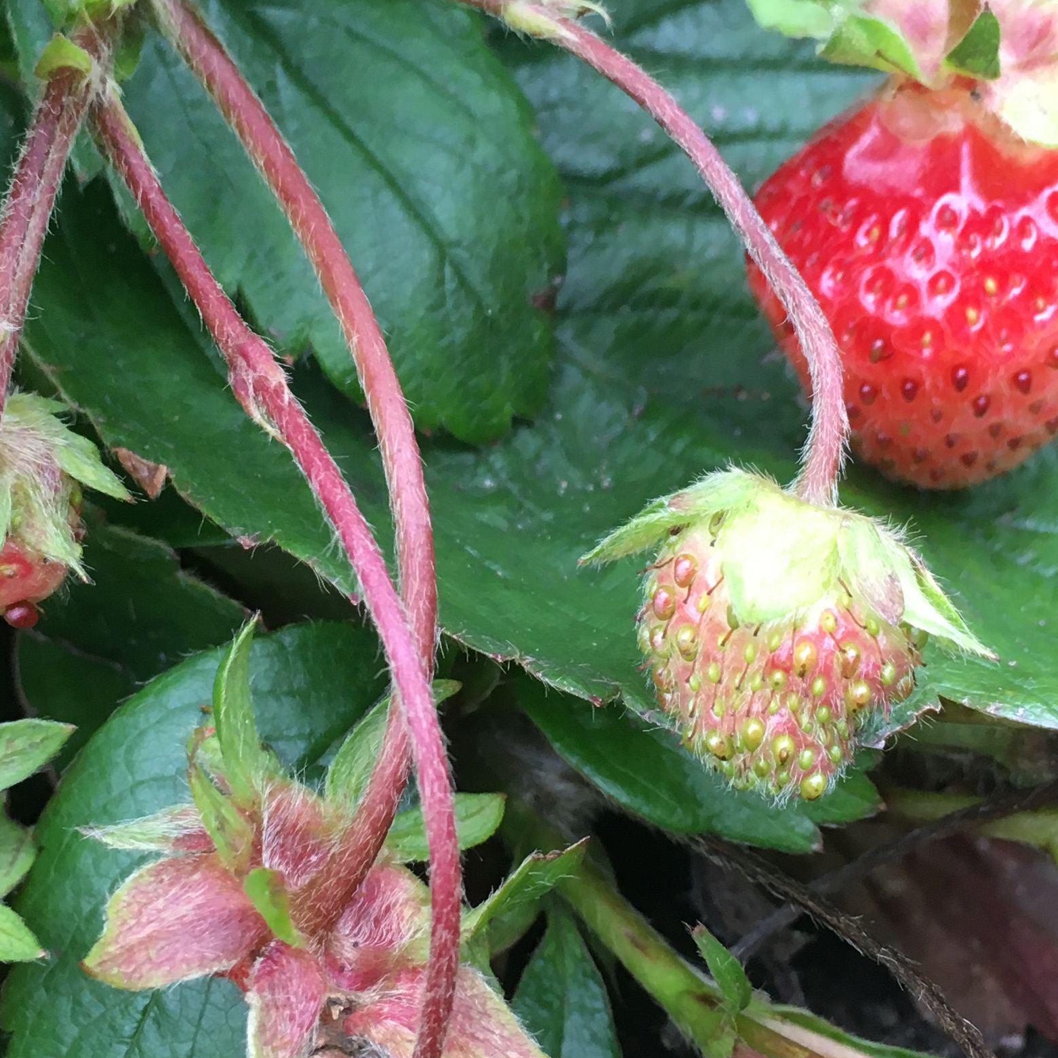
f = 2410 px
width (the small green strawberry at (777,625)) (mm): 19
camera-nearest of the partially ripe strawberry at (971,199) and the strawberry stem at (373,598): strawberry stem
